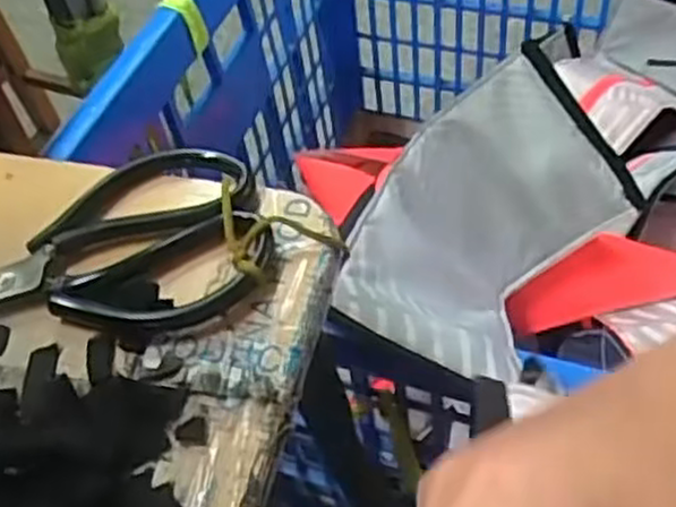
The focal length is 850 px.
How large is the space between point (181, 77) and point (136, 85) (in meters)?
0.046

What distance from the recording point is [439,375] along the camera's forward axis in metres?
0.464

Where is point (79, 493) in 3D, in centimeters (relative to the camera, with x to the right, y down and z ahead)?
(-9.4, 8.7, 31.5)

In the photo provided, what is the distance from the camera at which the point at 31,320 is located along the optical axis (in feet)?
1.246

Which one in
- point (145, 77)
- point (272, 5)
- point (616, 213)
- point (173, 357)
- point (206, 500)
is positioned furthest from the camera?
point (272, 5)

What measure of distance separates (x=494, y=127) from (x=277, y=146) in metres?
0.512

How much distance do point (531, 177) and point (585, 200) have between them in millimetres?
41

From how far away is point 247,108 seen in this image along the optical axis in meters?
0.934

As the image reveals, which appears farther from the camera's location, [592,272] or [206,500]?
[592,272]

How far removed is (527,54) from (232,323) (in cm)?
29.4

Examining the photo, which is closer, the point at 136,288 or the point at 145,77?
the point at 136,288

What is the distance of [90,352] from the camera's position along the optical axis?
0.371 m

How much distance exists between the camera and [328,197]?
0.897m

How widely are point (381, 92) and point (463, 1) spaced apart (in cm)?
26.6

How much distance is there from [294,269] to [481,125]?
0.753 feet

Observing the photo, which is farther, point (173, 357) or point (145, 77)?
point (145, 77)

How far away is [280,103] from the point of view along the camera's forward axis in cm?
102.9

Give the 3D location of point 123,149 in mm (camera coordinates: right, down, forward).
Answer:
(-223, -108, 882)

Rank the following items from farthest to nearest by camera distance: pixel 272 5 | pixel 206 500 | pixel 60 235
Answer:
pixel 272 5 → pixel 60 235 → pixel 206 500

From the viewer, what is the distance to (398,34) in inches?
43.64

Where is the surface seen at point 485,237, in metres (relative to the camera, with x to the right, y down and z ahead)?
(0.099, -0.011, 0.564)

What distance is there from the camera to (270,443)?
33.9cm

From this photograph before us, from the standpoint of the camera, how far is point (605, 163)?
1.815ft
